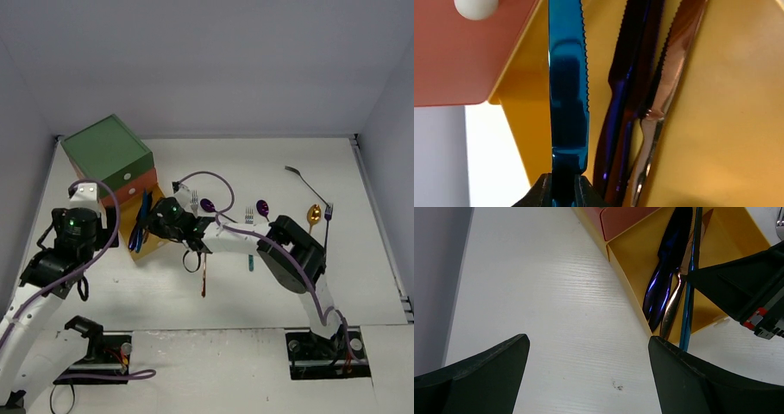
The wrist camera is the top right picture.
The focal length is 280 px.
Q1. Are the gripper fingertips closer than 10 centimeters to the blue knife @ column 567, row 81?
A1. yes

